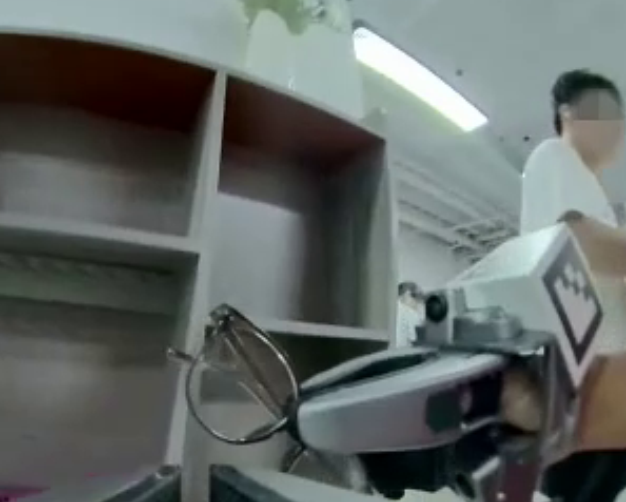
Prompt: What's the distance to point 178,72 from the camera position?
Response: About 33.1 centimetres

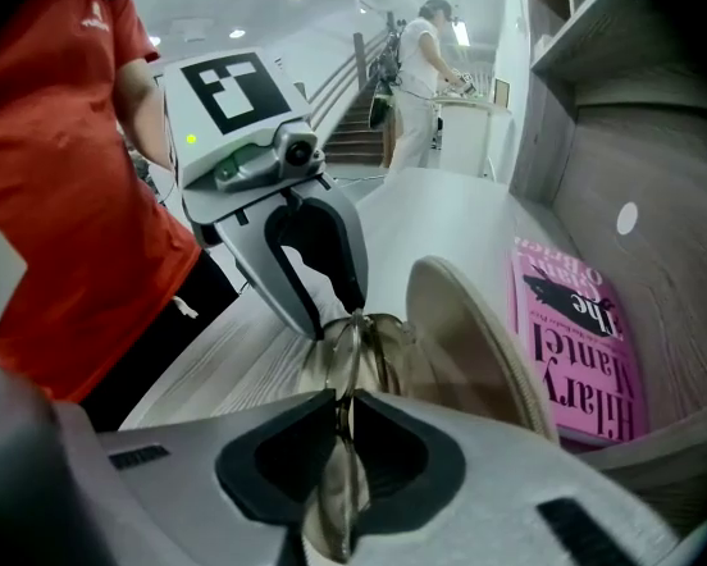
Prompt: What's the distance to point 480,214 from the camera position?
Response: About 34.0 centimetres

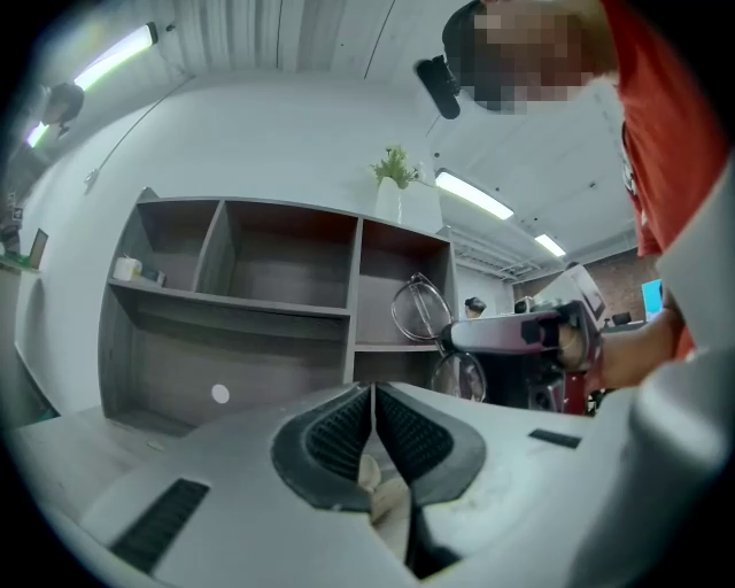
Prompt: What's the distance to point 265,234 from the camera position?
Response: About 42.2 centimetres

